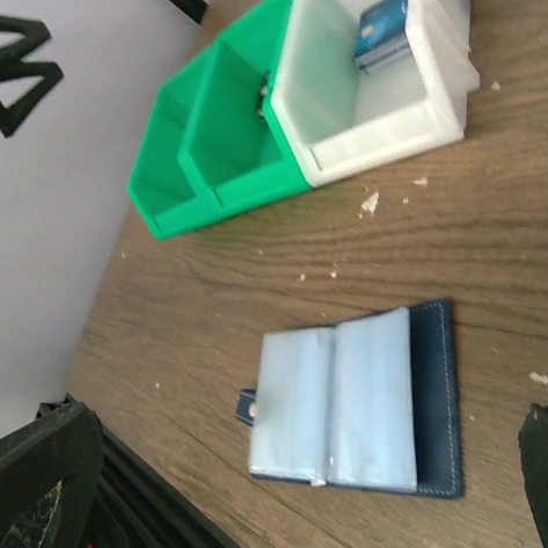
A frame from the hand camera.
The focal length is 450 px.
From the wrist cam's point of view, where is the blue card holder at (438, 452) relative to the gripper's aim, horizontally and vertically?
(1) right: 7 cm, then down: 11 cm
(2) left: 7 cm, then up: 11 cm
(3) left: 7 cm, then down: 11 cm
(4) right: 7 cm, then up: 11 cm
(1) right: 7 cm, then down: 11 cm
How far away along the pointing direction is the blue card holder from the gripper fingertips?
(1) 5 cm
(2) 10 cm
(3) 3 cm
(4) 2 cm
(2) 10 cm
